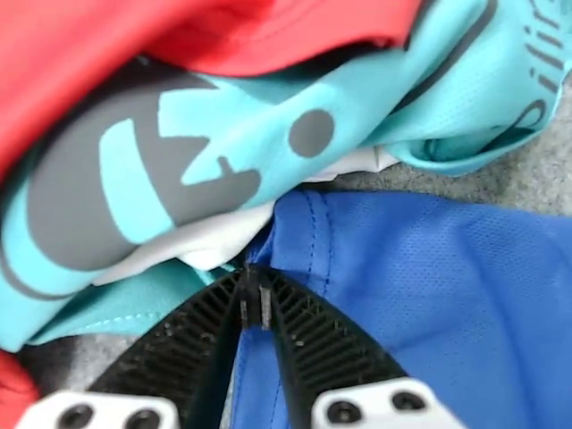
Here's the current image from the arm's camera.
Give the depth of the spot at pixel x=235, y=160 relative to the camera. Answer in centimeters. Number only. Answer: 8.2
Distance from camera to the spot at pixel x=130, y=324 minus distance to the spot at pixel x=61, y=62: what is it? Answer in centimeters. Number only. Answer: 4.1
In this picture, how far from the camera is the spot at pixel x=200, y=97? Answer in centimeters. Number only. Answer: 8.6
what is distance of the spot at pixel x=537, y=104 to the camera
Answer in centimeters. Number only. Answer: 10.6
